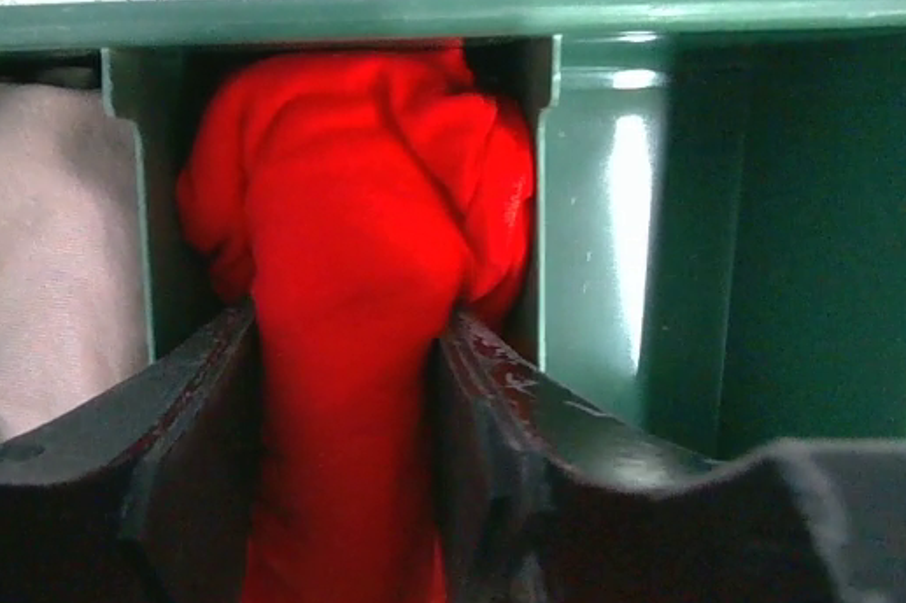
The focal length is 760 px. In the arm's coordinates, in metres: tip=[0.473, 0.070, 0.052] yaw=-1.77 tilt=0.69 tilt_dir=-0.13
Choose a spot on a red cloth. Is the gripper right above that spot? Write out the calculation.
Red cloth: pixel (354, 186)
Spot straight below the gripper: (339, 314)
Offset right in the image ≈ 0.004 m
Offset up in the image ≈ 0.029 m
Image right, in the arm's axes = (cos(yaw), sin(yaw)) = (cos(-1.77), sin(-1.77)) = (-0.198, -0.980)
Image up, in the arm's axes = (-sin(yaw), cos(yaw)) = (0.980, -0.198)
Move = offset right · image right + offset up · image up = 0.004 · (-0.198, -0.980) + 0.029 · (0.980, -0.198) = (0.028, -0.010) m
New position = tip + move = (0.473, 0.070) + (0.028, -0.010) = (0.501, 0.060) m
Distance to move = √(0.028² + (-0.010)²) = 0.030 m
Lined up (within 0.02 m)? 0.030 ≥ 0.02, so no
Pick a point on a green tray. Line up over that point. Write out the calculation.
Green tray: pixel (808, 277)
Spot straight below the gripper: (339, 314)
Offset right in the image ≈ 0.092 m
Offset up in the image ≈ 0.007 m
Image right, in the arm's axes = (cos(yaw), sin(yaw)) = (cos(-1.77), sin(-1.77)) = (-0.198, -0.980)
Image up, in the arm's axes = (-sin(yaw), cos(yaw)) = (0.980, -0.198)
Move = offset right · image right + offset up · image up = 0.092 · (-0.198, -0.980) + 0.007 · (0.980, -0.198) = (-0.011, -0.092) m
New position = tip + move = (0.473, 0.070) + (-0.011, -0.092) = (0.462, -0.022) m
Distance to move = √((-0.011)² + (-0.092)²) = 0.093 m
Lined up before moving (within 0.02 m)? 0.093 ≥ 0.02, so no
